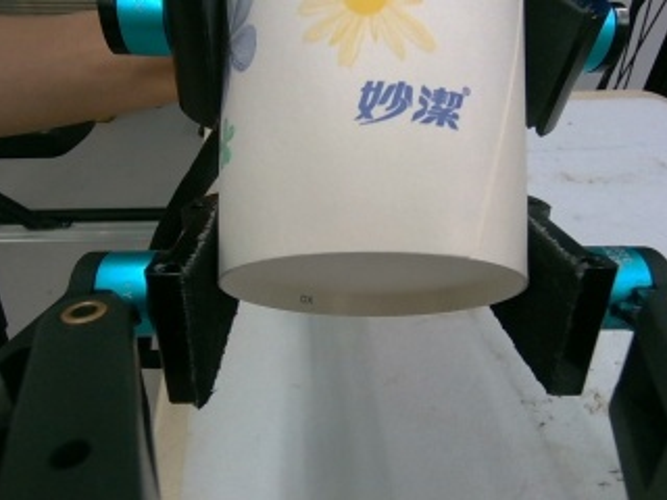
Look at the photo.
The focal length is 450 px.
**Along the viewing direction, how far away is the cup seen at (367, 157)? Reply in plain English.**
The cup seen at (367, 157) sits 7.1 cm from the camera.

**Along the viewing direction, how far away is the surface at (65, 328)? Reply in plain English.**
The surface at (65, 328) sits 6.8 cm from the camera.

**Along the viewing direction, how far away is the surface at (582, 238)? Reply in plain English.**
The surface at (582, 238) sits 29.2 cm from the camera.

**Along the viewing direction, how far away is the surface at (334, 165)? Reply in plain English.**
The surface at (334, 165) sits 7.1 cm from the camera.

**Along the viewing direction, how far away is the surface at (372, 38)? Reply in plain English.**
The surface at (372, 38) sits 7.2 cm from the camera.

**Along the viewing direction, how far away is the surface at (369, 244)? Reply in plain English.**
The surface at (369, 244) sits 7.0 cm from the camera.

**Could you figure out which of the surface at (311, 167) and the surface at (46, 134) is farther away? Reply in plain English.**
Of the pair the surface at (311, 167) and the surface at (46, 134), the one farther out is the surface at (46, 134).

